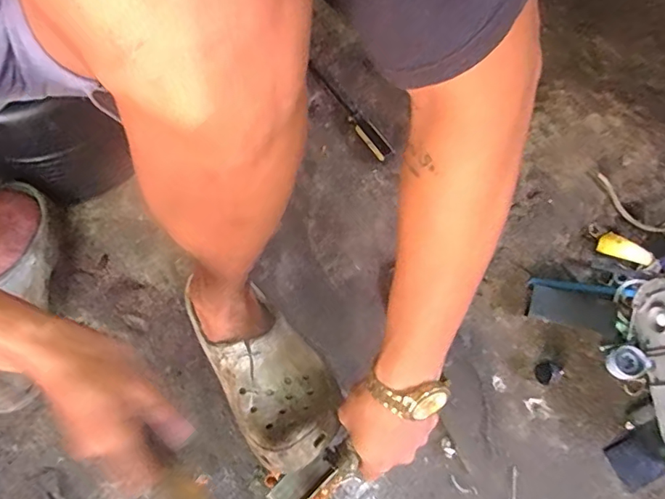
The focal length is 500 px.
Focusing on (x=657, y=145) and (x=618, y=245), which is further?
(x=657, y=145)

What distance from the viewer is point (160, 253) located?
2.137 feet

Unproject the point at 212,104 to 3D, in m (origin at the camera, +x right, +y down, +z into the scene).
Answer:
(-0.044, -0.052, 0.185)

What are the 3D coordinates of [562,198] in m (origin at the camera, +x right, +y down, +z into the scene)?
(0.298, -0.064, 0.648)

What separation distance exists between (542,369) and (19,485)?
608 millimetres

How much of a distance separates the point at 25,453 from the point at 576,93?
837 millimetres

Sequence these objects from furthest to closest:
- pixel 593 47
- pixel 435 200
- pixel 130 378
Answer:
pixel 593 47
pixel 130 378
pixel 435 200

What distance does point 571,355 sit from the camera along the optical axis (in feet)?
1.891

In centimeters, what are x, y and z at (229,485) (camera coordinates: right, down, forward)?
(-11.5, 26.6, 54.6)

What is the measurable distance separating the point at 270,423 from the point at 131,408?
0.575ft

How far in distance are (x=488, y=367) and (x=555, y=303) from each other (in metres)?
0.111

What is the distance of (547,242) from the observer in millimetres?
633

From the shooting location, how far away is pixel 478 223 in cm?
30.8

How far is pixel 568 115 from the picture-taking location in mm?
696

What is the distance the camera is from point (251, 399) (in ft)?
1.633

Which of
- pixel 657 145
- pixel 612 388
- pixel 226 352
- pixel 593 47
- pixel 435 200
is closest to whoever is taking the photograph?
pixel 435 200

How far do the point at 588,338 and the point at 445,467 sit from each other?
0.225m

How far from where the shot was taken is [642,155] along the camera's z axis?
0.658 m

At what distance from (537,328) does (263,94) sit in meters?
0.509

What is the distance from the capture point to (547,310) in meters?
0.590

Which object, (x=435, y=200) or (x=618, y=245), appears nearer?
(x=435, y=200)

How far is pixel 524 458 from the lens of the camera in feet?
1.762

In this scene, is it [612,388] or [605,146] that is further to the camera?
[605,146]
